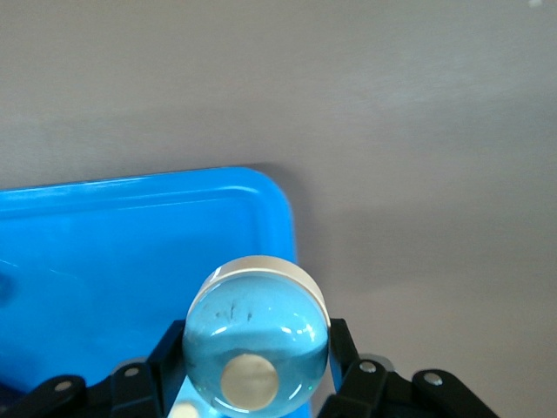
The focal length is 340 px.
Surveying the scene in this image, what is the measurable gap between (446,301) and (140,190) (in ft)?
0.802

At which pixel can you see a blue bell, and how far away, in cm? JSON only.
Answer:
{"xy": [254, 334], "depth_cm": 11.7}

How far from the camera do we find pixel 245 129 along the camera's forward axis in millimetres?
242

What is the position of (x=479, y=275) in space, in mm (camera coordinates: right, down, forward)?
(156, 51, 262)

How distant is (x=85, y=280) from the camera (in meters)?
0.264

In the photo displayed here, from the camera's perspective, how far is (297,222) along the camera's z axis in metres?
0.255

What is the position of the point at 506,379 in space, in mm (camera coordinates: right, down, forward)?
(189, 142, 280)

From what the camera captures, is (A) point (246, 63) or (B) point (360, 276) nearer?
(A) point (246, 63)

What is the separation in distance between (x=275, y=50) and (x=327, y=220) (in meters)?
0.127

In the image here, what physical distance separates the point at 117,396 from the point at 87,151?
0.202 meters

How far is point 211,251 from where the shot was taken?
0.846 ft

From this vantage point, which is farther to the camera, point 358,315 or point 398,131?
point 358,315

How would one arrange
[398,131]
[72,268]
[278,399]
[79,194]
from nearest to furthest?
[278,399] → [79,194] → [398,131] → [72,268]

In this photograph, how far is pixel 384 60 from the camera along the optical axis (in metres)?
0.231

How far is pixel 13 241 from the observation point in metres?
0.259

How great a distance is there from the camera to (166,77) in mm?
236

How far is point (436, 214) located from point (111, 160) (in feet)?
0.805

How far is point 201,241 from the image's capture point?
0.256 m
